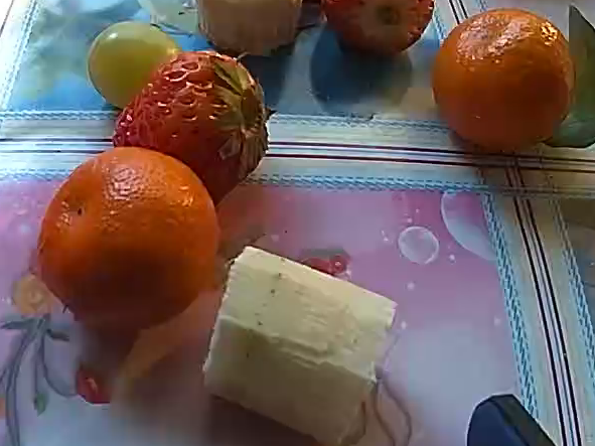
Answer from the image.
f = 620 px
After rotating the image 360 degrees, does the leaf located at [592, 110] appear to the left of the strawberry located at [200, 105]?
A) yes
B) no
B
If a bug swapped left and right in a detector, which object would it wrongly call the left one, the strawberry located at [200, 105] or the leaf?
A) the leaf
B) the strawberry
A
If each half of the frame held a separate inventory, which half's inventory, right or left, would contain the orange located at [127, 246]?
A) left
B) right
A
